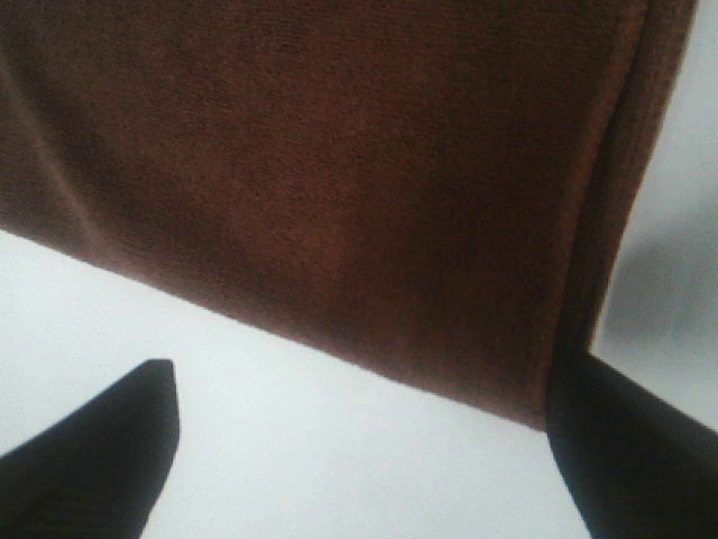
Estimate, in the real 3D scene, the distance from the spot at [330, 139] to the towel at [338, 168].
Roughly 0.8 cm.
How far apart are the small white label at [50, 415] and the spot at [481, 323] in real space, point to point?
I don't see any small white label in this image.
